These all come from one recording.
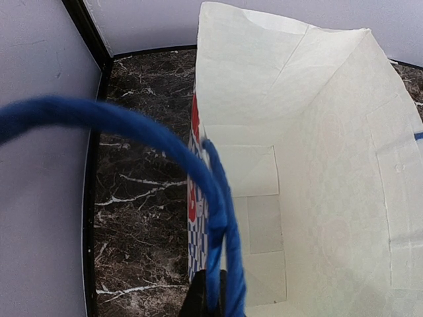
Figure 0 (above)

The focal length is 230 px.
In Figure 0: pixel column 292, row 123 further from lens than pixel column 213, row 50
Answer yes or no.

yes

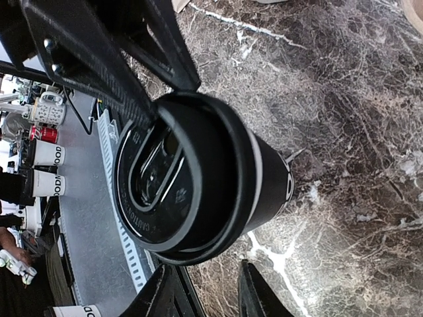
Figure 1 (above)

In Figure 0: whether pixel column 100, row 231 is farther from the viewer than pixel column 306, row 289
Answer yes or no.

yes

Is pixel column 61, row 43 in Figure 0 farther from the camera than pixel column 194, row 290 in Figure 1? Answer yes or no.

yes

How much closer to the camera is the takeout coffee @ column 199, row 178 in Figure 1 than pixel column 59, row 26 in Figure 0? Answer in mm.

248 millimetres

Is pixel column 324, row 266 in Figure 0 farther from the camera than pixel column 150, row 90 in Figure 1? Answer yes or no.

no

